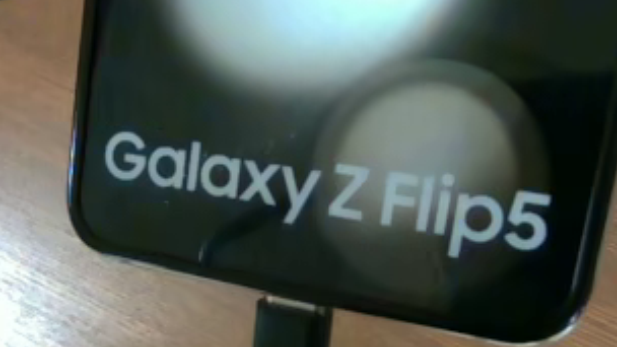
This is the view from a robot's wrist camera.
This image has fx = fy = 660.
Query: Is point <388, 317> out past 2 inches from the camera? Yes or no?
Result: Yes.
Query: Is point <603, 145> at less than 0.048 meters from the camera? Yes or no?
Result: No.
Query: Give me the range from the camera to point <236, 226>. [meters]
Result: Around 0.084 meters.
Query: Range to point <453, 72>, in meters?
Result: Around 0.076 meters.
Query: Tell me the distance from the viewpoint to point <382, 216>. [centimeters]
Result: Around 7.9 centimeters.
